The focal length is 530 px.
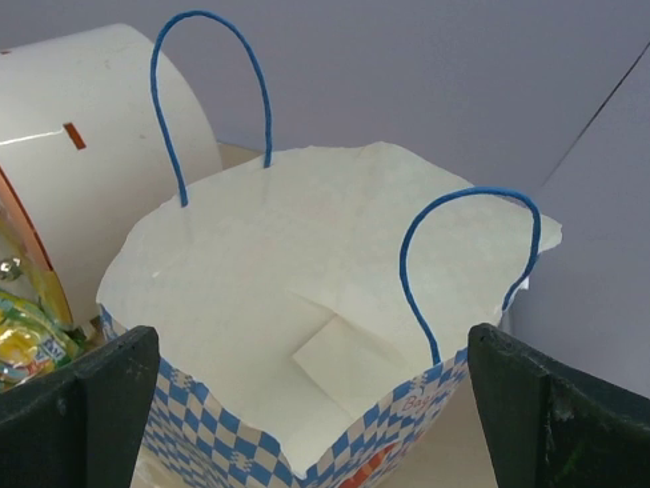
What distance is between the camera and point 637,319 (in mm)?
480

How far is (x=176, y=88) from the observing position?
440mm

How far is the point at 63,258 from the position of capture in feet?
1.279

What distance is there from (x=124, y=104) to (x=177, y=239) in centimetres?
12.9

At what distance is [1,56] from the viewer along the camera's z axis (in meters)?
0.416

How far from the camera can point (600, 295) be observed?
0.549m

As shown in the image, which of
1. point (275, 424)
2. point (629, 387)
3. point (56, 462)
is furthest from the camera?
point (275, 424)

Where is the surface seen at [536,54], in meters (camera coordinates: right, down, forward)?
(0.244, -0.219, 0.619)

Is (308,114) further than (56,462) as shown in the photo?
Yes

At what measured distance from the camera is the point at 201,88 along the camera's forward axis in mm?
721

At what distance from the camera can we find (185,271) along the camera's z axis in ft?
1.291

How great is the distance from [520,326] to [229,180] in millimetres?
492

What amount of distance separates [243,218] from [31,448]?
342 millimetres

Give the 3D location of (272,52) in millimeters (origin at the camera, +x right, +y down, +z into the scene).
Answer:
(-66, -238, 667)

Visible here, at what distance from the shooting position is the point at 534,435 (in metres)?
0.104

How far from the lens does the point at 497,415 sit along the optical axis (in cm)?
12.5

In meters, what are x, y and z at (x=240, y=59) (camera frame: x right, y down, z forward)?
(-0.108, -0.234, 0.680)

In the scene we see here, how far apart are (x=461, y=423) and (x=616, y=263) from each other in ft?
0.768

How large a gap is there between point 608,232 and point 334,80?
37.1cm

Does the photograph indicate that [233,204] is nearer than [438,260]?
Yes

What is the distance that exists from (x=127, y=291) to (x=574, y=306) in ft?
1.599

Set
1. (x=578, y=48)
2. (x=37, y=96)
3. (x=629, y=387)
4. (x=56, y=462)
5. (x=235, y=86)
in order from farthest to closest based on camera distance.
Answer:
(x=235, y=86) → (x=578, y=48) → (x=629, y=387) → (x=37, y=96) → (x=56, y=462)

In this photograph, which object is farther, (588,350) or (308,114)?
(308,114)
